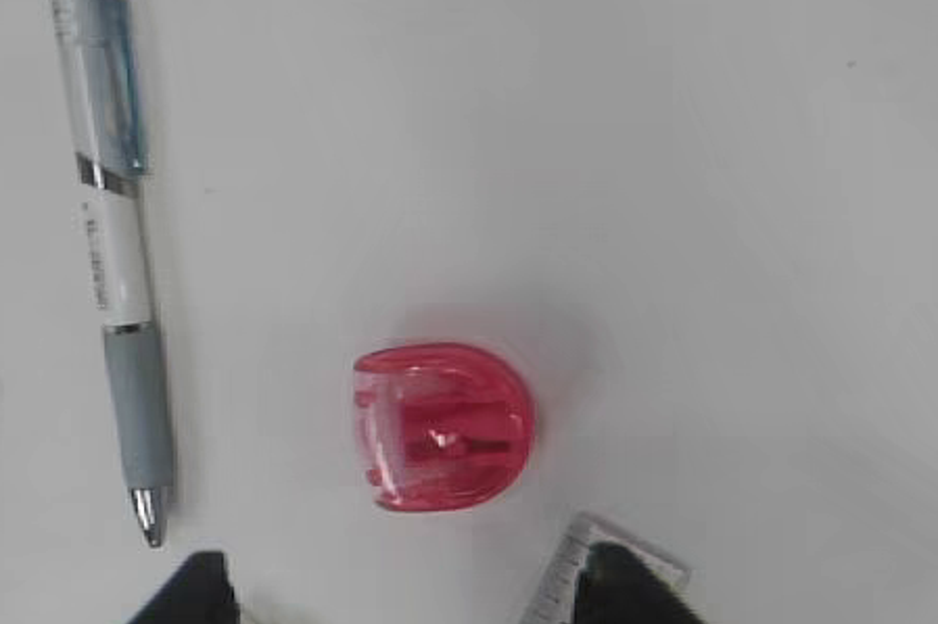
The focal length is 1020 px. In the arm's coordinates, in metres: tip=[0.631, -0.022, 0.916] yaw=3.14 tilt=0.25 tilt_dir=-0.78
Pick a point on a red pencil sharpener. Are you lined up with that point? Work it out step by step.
Red pencil sharpener: at (443, 412)
Going straight down, the gripper lands at: (478, 358)
Error right in the picture ≈ -0.007 m
Error up in the picture ≈ -0.012 m
Picture right, in the arm's axes = (cos(yaw), sin(yaw)) = (cos(3.14), sin(3.14)) = (-1.000, 0.002)
Picture up, in the arm's axes = (-sin(yaw), cos(yaw)) = (-0.002, -1.000)
Move = error right × picture right + error up × picture up = -0.007 × (-1.000, 0.002) + (-0.012) × (-0.002, -1.000) = (0.007, 0.012) m
Goal = tip + move = (0.631, -0.022) + (0.007, 0.012) = (0.638, -0.010) m
Length of the move = √(0.007² + 0.012²) = 0.014 m
Lined up (within 0.02 m)? 0.014 < 0.02, so yes
